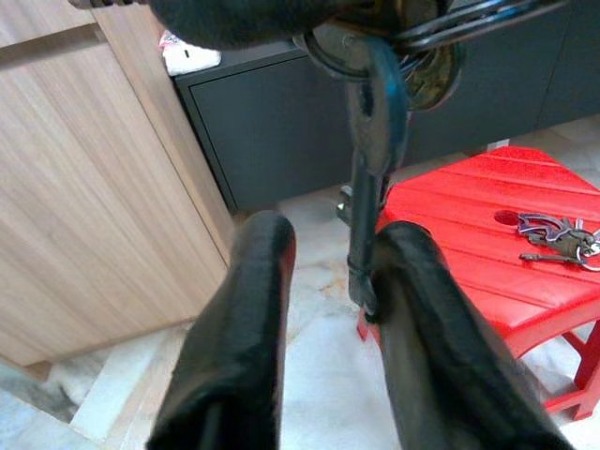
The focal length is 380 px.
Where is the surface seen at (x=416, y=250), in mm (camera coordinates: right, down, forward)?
(25, 6, 83)

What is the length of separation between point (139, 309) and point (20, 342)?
0.265m

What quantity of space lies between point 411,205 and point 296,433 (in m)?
0.533

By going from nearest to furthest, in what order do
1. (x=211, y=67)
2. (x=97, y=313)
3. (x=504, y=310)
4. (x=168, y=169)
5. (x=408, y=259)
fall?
1. (x=408, y=259)
2. (x=504, y=310)
3. (x=168, y=169)
4. (x=211, y=67)
5. (x=97, y=313)

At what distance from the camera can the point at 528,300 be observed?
1.335 feet

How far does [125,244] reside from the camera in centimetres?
69.6

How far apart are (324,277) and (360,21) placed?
981 millimetres

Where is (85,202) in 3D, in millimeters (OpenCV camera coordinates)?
(-352, -33, 616)

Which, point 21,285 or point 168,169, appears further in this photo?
point 21,285

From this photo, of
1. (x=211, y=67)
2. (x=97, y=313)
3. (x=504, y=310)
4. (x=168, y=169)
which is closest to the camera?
(x=504, y=310)

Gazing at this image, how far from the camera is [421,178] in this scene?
57.6 cm

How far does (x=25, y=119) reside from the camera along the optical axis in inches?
19.91

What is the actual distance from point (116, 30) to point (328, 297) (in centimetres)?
72.9

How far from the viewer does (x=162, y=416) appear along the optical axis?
0.061 m

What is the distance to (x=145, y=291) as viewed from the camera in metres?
0.800

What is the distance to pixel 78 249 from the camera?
2.241 ft

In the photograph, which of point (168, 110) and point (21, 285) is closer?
point (168, 110)

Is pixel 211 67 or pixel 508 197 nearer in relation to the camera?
pixel 508 197

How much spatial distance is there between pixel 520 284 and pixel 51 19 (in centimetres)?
61.0

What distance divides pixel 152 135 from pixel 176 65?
0.605 ft

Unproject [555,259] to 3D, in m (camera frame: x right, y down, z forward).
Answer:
(0.289, 0.042, 0.434)

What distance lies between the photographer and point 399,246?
85mm

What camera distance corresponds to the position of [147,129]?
1.815 feet
